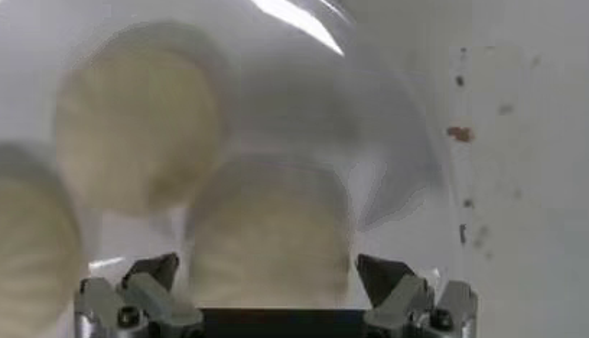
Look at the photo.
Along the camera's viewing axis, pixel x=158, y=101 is 9 in out.
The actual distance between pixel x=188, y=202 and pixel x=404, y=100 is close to 5 in.
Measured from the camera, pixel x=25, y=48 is 8 in away.
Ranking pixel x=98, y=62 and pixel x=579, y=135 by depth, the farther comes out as pixel x=579, y=135.
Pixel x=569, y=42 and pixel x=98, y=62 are 10 in apart.
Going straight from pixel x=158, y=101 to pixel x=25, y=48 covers 3 in.
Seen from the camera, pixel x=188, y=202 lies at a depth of 10 in.
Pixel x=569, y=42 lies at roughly 11 in from the camera.
